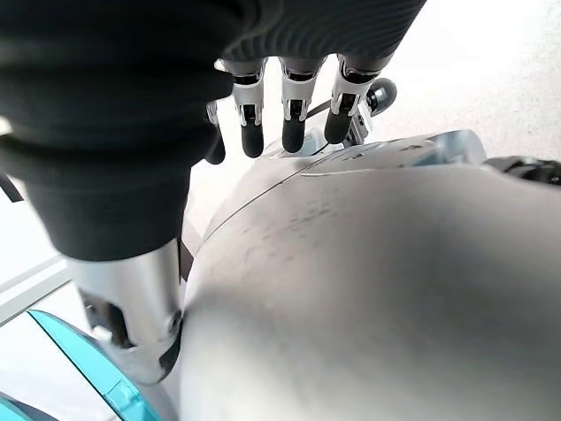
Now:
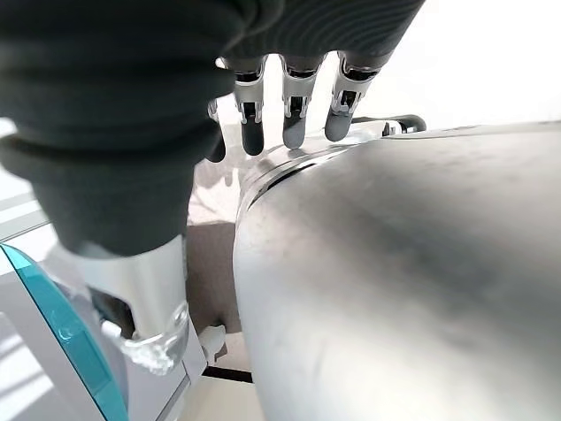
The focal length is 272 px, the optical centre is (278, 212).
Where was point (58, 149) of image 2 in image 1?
on the gripper
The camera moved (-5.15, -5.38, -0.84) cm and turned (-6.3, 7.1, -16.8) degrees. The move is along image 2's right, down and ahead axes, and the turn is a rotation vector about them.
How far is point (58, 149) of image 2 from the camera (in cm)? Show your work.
Match in image 1: it moves with the camera, so can't triangulate
Depth ≈ 4.7 cm
